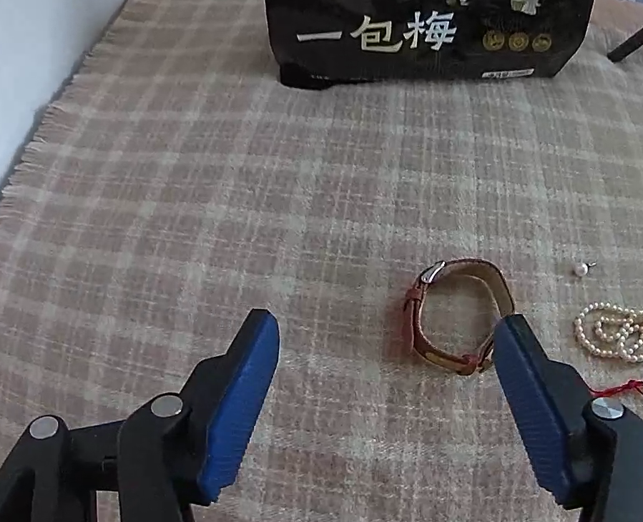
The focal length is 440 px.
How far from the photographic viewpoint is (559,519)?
167 millimetres

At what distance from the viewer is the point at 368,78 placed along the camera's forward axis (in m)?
0.30

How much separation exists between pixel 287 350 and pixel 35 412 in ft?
0.51

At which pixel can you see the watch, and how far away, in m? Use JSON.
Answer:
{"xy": [454, 314], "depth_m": 0.221}

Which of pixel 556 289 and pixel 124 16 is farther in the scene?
pixel 124 16

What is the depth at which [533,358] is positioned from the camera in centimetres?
8.9

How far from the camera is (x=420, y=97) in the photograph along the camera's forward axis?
296 mm

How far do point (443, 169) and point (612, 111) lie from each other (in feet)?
0.56

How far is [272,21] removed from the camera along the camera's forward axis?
25.3 cm

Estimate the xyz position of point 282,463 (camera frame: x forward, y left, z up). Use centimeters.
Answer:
(19.3, 2.0, -9.6)

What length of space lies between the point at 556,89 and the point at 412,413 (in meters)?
0.27

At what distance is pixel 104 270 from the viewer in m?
0.24

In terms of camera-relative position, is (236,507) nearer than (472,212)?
Yes

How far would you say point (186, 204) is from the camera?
25.9cm

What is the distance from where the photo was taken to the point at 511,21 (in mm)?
254

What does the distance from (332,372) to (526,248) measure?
0.13 m

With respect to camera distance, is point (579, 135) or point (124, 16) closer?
point (579, 135)

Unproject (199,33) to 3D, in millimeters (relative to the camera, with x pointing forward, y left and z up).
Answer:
(343, 114, 196)
